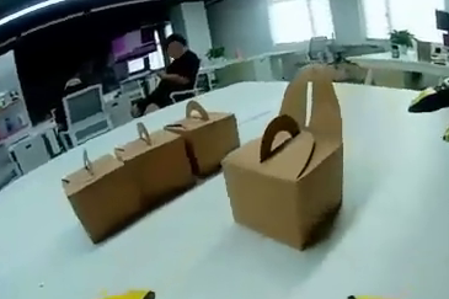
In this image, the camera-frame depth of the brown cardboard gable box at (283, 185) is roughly 8.9in.
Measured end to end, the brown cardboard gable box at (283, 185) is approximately 6.3in.
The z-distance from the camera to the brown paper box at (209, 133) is 16.6in.
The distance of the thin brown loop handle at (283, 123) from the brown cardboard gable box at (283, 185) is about 3.0in.
